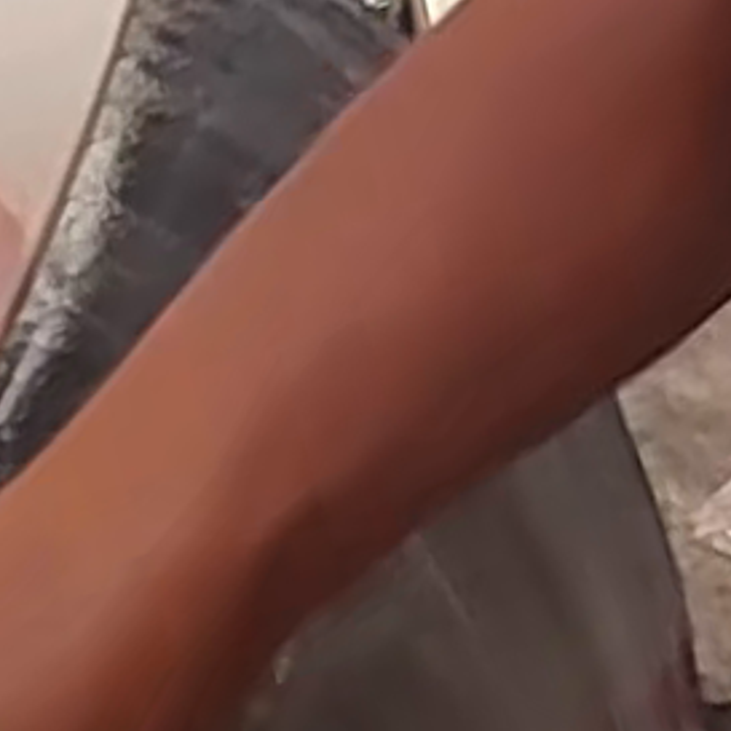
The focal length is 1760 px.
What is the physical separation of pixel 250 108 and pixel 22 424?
144 millimetres

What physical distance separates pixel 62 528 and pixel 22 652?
0.086 feet

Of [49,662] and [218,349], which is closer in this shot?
[49,662]

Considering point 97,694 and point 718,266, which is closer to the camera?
point 97,694

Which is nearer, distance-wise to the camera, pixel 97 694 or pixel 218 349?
pixel 97 694

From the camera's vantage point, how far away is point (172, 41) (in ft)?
1.637

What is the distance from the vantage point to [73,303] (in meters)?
0.421

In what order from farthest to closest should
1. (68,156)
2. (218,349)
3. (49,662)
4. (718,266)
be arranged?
(68,156) > (718,266) > (218,349) > (49,662)

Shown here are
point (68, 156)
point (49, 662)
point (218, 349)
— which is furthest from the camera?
point (68, 156)

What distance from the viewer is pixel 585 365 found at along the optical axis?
0.340 m

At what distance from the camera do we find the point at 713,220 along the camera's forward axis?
1.134 ft

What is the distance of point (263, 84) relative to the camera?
1.680ft

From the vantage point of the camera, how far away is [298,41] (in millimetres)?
533

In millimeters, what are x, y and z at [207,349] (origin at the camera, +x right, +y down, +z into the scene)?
(-28, -3, 319)

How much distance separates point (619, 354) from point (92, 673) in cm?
12.4

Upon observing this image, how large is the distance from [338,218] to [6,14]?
16.8cm

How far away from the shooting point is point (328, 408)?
12.05 inches

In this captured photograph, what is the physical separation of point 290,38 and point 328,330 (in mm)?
240

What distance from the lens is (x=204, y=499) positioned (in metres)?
0.299

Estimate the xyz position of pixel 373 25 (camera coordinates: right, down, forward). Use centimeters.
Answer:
(0.3, -10.3, 55.3)

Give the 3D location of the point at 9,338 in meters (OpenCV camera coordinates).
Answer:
(-0.080, -0.006, 0.405)

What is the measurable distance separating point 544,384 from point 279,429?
5.9 cm

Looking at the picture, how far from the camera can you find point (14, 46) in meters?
0.453
